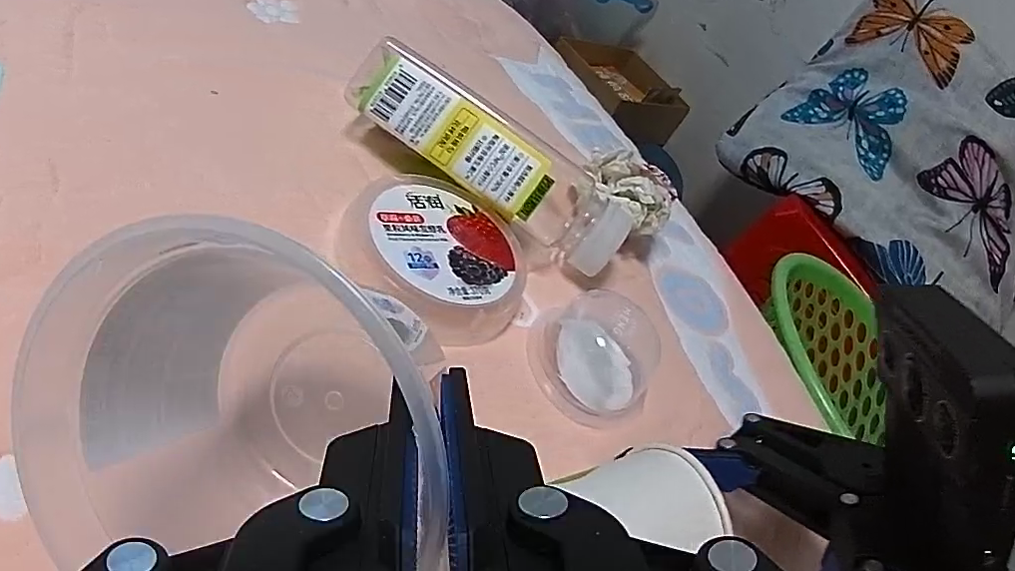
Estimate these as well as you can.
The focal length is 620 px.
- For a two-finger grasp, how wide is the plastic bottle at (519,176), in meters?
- About 0.042m, judging by the image.
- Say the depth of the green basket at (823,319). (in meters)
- It's about 0.534m away.
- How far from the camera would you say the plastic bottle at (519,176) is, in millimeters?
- Roughly 301mm from the viewpoint.
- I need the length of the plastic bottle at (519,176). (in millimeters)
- My estimate is 168mm.
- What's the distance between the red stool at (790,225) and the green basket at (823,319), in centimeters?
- 26.9cm or so.
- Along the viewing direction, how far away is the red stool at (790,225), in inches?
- It's roughly 29.9in from the lens.
